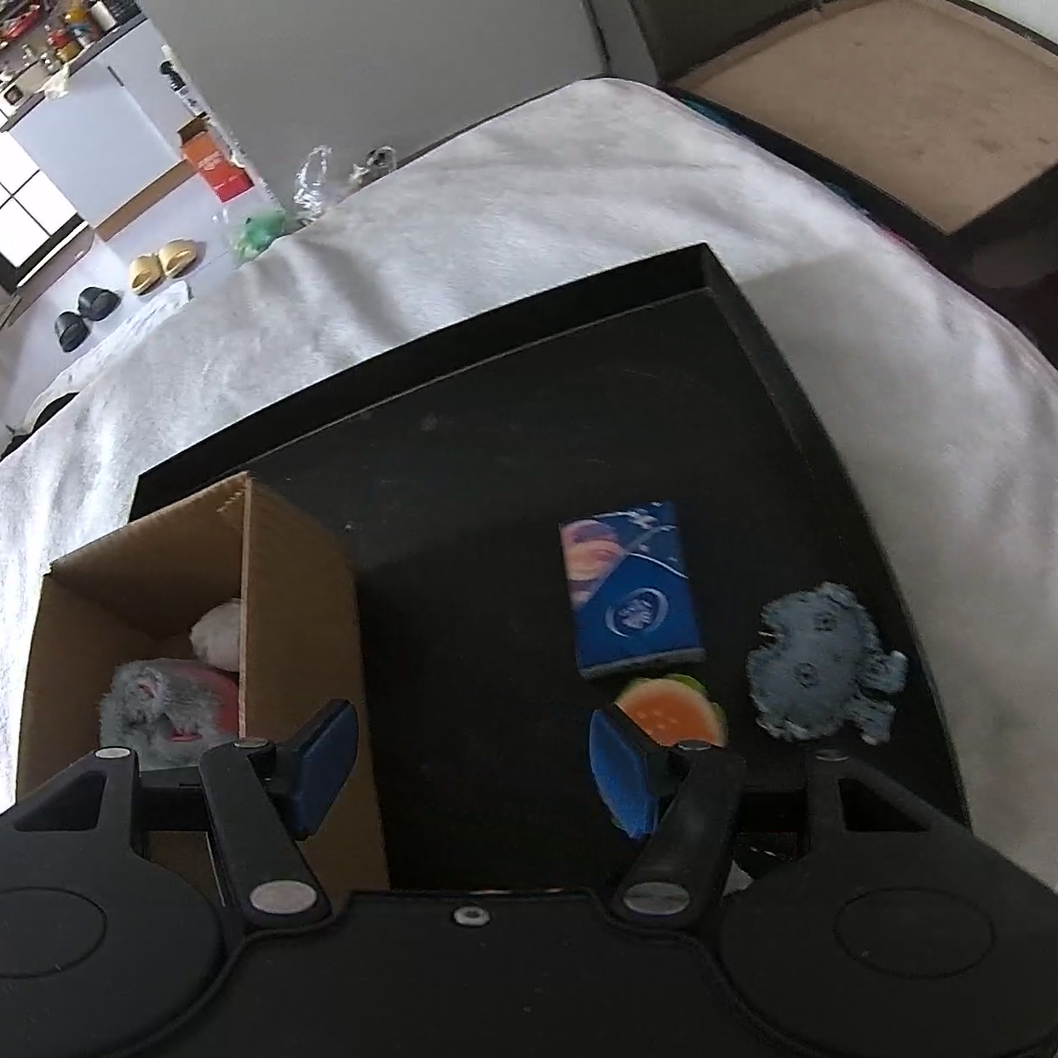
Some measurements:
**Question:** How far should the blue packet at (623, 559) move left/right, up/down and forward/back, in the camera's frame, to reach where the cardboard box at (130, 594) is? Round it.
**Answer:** Left by 24cm, down by 2cm, forward by 5cm

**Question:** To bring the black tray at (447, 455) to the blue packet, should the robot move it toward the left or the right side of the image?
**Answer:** Right

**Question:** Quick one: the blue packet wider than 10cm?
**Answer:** Nope

